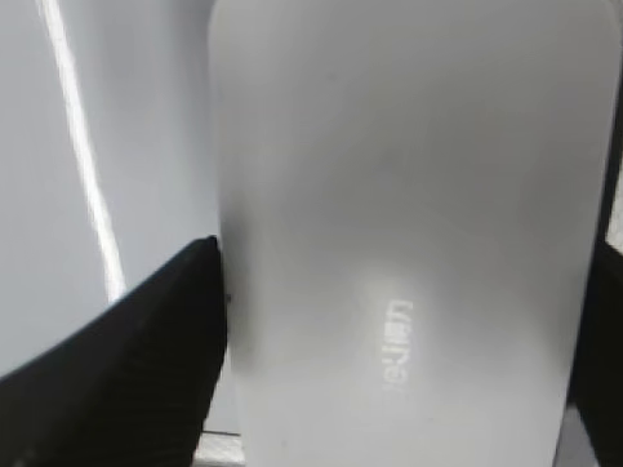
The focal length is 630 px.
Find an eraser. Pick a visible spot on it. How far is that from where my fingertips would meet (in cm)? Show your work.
Where the fingertips would meet: pixel (388, 279), depth ≈ 12.1 cm
Eraser: pixel (405, 158), depth ≈ 9.4 cm
Forward = object depth − fingertip depth = 9.4 − 12.1 = -2.7 cm
Right of the fingertips ≈ 0.3 cm
Down from the fingertips ≈ -2.4 cm
Straight-line distance = √(forward² + right² + down²) = √((-2.7)² + 0.3² + (-2.4)²) = 3.6 cm
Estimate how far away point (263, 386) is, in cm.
10.8
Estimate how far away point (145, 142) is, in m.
0.142
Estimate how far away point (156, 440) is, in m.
0.089
